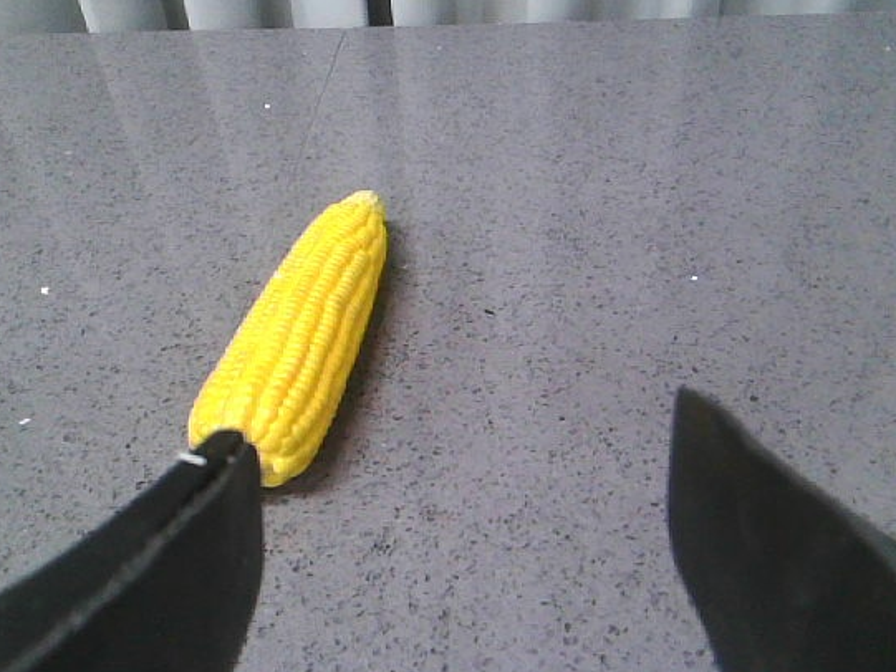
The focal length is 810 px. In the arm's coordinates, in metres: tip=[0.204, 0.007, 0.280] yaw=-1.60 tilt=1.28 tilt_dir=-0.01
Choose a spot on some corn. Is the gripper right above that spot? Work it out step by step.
Corn: pixel (272, 389)
Where the gripper would land: below the image
Gap right in the image ≈ -0.082 m
Gap up in the image ≈ 0.139 m
Image right, in the arm's axes = (cos(yaw), sin(yaw)) = (cos(-1.60), sin(-1.60)) = (-0.029, -1.000)
Image up, in the arm's axes = (-sin(yaw), cos(yaw)) = (1.000, -0.029)
Move = gap right × image right + gap up × image up = -0.082 × (-0.029, -1.000) + 0.139 × (1.000, -0.029) = (0.141, 0.078) m
New position = tip + move = (0.204, 0.007) + (0.141, 0.078) = (0.345, 0.085) m
Distance to move = √(0.141² + 0.078²) = 0.161 m
Lined up (within 0.02 m)? 0.161 ≥ 0.02, so no
